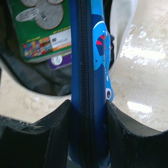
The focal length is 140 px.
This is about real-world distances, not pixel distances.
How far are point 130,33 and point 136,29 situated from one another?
0.050 feet

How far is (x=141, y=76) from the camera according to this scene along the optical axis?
307mm

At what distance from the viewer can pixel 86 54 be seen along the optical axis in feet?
0.41

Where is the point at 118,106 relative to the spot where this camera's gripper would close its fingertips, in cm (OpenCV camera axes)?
(7.7, 3.3, 17.7)

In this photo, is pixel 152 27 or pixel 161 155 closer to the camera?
pixel 161 155

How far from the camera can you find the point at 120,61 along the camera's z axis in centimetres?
31.2

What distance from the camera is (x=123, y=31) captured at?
0.30 metres

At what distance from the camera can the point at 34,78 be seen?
0.26m

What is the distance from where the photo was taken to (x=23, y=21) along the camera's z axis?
0.801 ft

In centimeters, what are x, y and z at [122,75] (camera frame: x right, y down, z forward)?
(8.9, -2.0, 31.5)

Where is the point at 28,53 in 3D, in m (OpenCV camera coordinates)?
(-0.100, -0.056, 0.252)

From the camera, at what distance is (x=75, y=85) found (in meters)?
0.12

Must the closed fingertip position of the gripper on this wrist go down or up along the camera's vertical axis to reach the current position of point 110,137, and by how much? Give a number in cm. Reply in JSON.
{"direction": "down", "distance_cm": 1.9}

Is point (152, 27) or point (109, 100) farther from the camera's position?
point (152, 27)

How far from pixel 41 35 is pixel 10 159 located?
0.24 meters

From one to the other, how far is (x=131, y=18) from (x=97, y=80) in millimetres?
242

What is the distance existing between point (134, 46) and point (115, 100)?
0.13 m

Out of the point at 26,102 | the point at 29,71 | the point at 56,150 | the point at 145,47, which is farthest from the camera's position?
the point at 26,102

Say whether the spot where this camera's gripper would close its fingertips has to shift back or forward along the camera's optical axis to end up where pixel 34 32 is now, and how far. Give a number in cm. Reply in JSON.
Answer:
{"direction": "forward", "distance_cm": 9.7}

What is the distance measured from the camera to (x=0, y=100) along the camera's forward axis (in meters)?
0.39

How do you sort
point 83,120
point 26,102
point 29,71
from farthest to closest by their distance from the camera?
point 26,102 → point 29,71 → point 83,120

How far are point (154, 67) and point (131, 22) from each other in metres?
0.11

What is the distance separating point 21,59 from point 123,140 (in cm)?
24.1

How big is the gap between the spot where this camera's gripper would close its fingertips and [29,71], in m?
0.16

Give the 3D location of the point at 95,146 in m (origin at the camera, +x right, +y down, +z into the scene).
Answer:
(0.009, 0.051, 0.109)

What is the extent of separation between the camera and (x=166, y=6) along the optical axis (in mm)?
281

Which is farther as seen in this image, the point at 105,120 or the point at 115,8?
the point at 115,8
